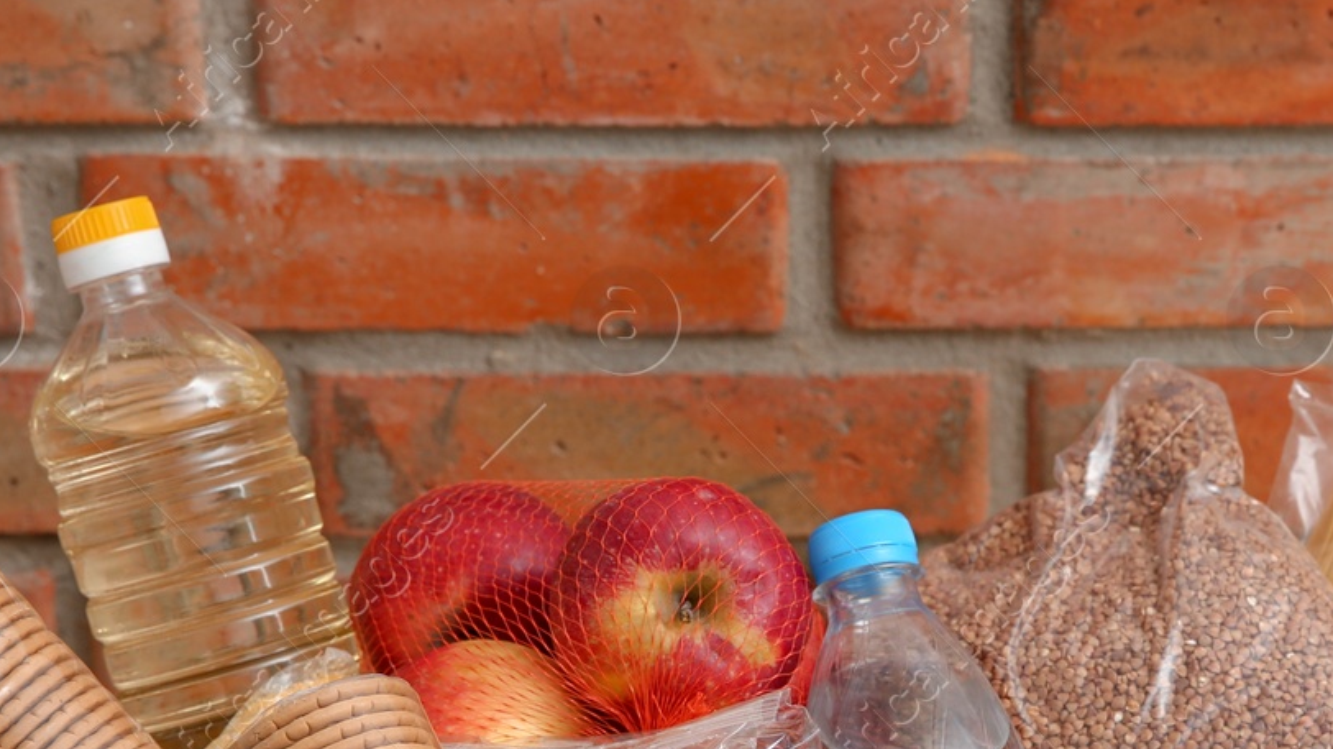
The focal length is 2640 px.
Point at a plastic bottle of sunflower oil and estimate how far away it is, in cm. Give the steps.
Position in the image: (179, 488)
Edges: (107, 206), (227, 720)
Size in pixels = √((227 - 107)² + (720 - 206)²) = 528 px
Actual size ≈ 16.7 cm
Distance from the camera = focal length · actual size / size in pixels = 2640 · 16.7 / 528 = 83.5 cm
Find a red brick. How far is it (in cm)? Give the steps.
Position in the image: (468, 242)
Edges: (81, 189), (783, 252)
Size in pixels = √((783 - 81)² + (252 - 189)²) = 705 px
Actual size ≈ 25.7 cm
Distance from the camera = focal length · actual size / size in pixels = 2640 · 25.7 / 705 = 96.2 cm
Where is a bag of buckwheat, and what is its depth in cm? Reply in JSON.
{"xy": [1172, 613], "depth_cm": 77.8}
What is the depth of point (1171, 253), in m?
0.974
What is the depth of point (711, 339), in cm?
98.1
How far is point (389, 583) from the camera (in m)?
0.785
